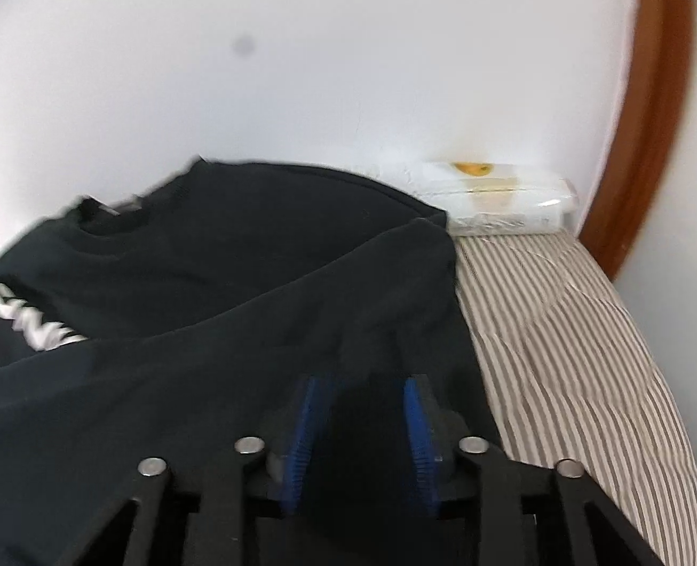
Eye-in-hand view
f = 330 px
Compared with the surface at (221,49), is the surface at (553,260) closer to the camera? No.
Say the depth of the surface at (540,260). About 28.1 centimeters.
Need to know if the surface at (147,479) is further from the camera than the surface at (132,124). No.
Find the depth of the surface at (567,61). About 23.5 centimeters.
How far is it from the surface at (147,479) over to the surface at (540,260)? About 33.4 centimeters.
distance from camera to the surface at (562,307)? About 23.8 centimeters.
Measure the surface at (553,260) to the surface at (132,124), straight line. About 45.1 centimeters.
